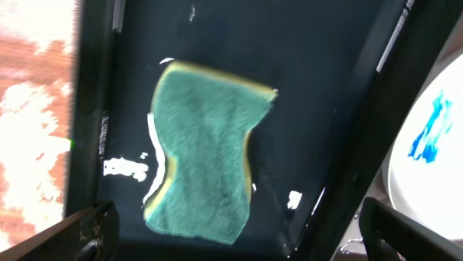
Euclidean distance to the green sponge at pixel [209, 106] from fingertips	65 millimeters
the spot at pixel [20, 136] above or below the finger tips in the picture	above
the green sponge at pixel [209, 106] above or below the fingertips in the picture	above
